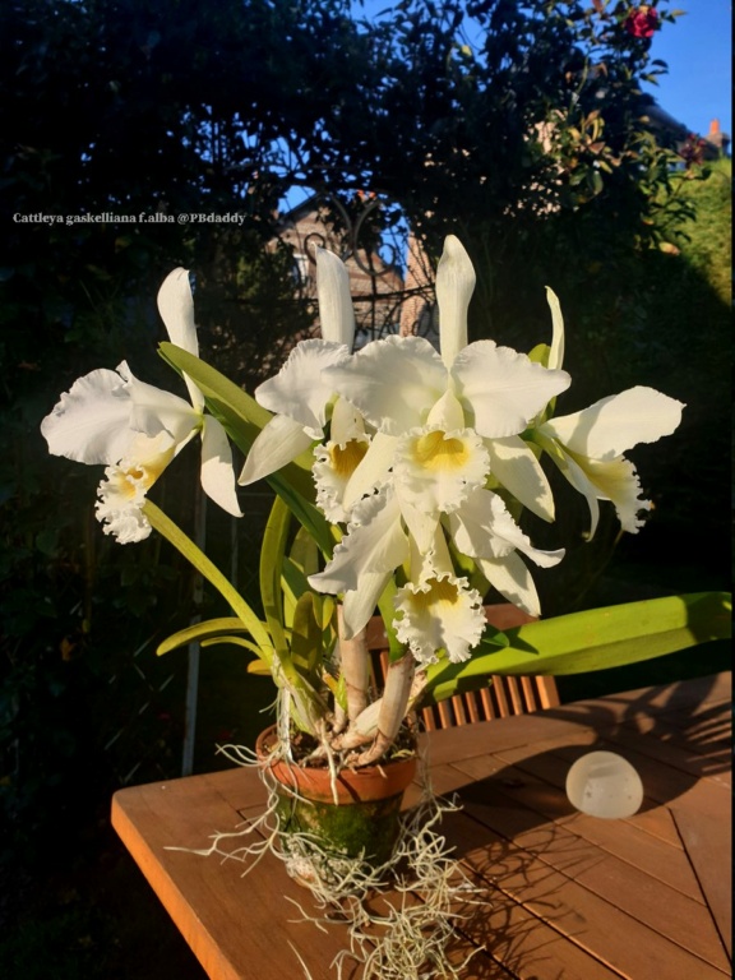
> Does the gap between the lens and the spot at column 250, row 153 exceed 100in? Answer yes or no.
No.
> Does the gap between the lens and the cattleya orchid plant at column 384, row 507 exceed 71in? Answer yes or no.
No.
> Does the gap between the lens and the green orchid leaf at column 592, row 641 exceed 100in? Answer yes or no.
No.
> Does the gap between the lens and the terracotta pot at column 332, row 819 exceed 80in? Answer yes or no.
No.
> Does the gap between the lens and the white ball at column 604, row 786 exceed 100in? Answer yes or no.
No.
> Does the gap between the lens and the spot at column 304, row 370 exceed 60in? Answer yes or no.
No.
